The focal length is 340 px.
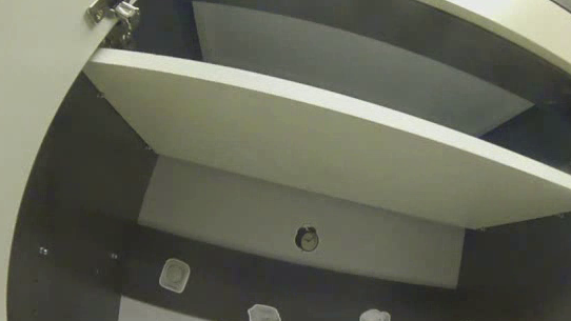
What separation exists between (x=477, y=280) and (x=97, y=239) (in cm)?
50.0

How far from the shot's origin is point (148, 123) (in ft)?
1.105

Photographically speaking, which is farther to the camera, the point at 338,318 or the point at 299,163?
the point at 338,318

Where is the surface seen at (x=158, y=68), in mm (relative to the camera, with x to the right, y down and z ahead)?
(-93, -75, 222)

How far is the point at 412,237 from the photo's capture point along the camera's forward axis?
46.5 centimetres

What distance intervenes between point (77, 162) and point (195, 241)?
0.752 feet

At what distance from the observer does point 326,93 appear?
0.749ft

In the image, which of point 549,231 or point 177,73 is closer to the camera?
point 177,73

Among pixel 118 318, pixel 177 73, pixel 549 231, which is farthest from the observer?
pixel 118 318

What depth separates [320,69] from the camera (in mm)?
458

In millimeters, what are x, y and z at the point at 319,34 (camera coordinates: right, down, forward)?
(34, -175, 382)

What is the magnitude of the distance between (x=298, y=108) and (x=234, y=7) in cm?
22.3

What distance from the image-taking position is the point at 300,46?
0.418 metres

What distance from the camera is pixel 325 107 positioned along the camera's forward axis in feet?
0.736

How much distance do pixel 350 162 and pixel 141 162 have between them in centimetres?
27.1

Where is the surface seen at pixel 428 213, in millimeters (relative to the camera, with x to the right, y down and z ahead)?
(199, 82, 435)

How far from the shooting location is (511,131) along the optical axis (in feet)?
1.373

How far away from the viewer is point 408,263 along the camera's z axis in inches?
17.72

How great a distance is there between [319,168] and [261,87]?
0.160 meters

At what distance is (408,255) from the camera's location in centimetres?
45.5

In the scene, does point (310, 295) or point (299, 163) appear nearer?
point (299, 163)

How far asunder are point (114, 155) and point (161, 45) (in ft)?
0.455

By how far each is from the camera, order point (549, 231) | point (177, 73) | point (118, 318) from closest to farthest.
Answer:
point (177, 73) → point (549, 231) → point (118, 318)
